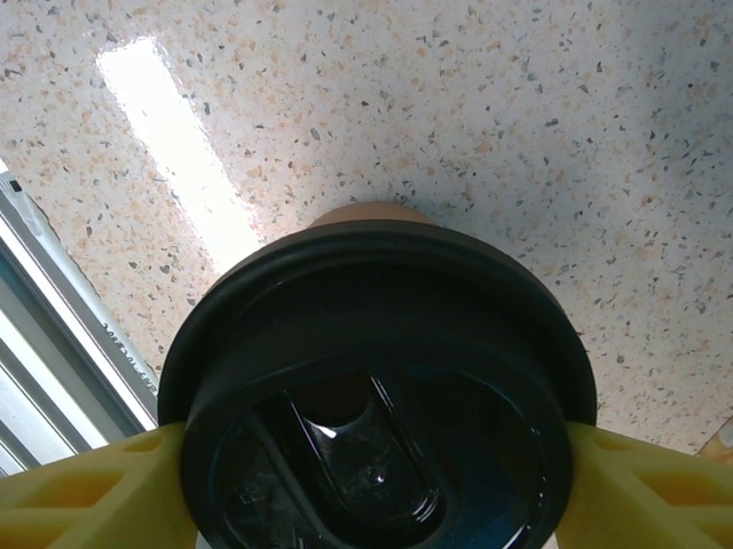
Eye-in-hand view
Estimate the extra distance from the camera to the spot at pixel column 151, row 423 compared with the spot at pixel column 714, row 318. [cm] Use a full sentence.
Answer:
Relative to the camera, the spot at pixel column 151, row 423 is deeper than the spot at pixel column 714, row 318 by 3.3 cm.
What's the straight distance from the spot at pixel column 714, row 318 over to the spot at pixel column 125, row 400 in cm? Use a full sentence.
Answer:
The real-world distance between the spot at pixel column 714, row 318 and the spot at pixel column 125, row 400 is approximately 25.9 cm.
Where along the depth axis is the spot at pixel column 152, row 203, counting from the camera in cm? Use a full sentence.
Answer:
The z-distance from the camera to the spot at pixel column 152, row 203 is 16.6 cm.
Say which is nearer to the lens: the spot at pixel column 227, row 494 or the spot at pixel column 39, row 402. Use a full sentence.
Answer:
Looking at the spot at pixel column 227, row 494 and the spot at pixel column 39, row 402, what sits nearer the lens is the spot at pixel column 227, row 494.
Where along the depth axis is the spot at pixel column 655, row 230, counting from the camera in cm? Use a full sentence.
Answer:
The spot at pixel column 655, row 230 is at a depth of 16.7 cm.
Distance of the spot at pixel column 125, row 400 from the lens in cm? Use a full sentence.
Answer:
Seen from the camera, the spot at pixel column 125, row 400 lies at a depth of 20.8 cm.
